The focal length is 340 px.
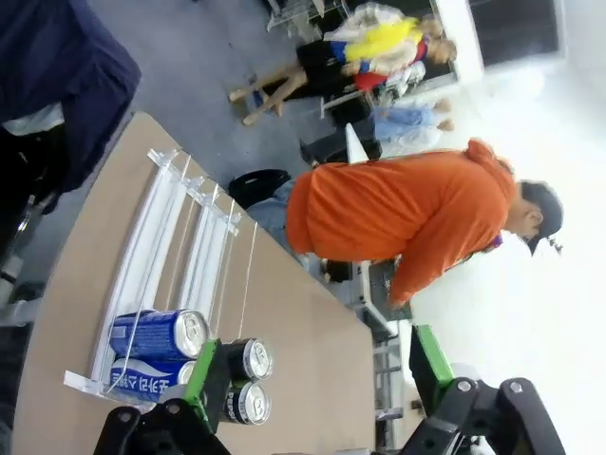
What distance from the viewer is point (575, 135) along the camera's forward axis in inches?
152.89

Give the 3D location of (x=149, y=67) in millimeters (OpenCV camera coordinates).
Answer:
(-887, -933, 1714)

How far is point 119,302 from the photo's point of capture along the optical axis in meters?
0.397

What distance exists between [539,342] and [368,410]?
430.9 centimetres

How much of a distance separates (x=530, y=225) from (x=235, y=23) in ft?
9.879

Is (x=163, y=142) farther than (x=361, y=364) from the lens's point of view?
No

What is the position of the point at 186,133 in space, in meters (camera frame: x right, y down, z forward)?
(-0.692, -0.565, 1.921)

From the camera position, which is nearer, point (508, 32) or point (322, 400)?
point (322, 400)

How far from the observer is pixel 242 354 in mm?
395

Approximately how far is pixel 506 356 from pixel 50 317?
17.173ft

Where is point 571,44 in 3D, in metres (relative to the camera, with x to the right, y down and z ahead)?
(4.241, -3.020, 3.693)

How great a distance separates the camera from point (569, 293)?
12.796ft

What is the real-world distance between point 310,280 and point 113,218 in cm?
61.3

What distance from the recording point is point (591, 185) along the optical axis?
371.8 centimetres

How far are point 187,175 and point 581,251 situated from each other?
5287 mm

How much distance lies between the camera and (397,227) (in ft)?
3.325

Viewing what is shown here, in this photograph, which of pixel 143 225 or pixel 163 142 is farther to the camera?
pixel 163 142

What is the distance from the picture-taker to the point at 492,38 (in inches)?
155.07

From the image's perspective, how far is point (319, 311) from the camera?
94.9 centimetres

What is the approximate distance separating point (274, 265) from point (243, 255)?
120 mm

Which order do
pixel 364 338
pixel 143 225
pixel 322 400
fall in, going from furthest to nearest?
pixel 364 338, pixel 322 400, pixel 143 225

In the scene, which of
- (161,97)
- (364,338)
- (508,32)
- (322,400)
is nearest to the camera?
(322,400)

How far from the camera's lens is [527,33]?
3739mm
